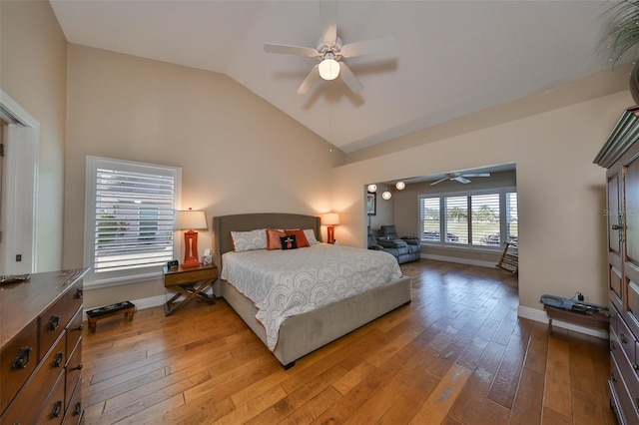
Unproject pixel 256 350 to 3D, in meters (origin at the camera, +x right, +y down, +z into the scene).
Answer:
(-0.62, 1.36, 2.21)

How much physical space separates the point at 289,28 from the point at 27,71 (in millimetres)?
2572

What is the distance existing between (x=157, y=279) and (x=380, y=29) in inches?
176

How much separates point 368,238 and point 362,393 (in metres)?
4.26

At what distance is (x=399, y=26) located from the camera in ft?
8.54

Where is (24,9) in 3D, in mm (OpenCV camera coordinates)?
(-2433, -1676, 1854)

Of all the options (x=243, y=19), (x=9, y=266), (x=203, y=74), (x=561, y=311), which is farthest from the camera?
(x=203, y=74)

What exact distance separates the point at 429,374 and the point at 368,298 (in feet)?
2.93

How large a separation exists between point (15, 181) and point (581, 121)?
5.60m

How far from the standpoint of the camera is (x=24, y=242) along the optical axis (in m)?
1.97

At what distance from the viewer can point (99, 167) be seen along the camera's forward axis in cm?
284

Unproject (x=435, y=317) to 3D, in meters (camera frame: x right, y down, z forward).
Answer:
(1.47, 1.33, 2.84)

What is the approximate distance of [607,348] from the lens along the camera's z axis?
7.07 feet

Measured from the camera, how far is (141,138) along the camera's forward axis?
3148 mm

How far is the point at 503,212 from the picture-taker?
215 inches

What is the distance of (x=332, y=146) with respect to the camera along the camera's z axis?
556 centimetres

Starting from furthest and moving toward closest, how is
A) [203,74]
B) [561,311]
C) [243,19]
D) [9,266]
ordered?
[203,74] → [243,19] → [561,311] → [9,266]

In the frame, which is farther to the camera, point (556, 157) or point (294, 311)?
point (556, 157)

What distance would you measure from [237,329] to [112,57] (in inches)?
153

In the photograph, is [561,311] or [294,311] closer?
[294,311]

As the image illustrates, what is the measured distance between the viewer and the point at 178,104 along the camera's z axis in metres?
3.44

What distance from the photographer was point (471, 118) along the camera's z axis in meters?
3.58

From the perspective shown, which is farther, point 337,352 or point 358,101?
point 358,101
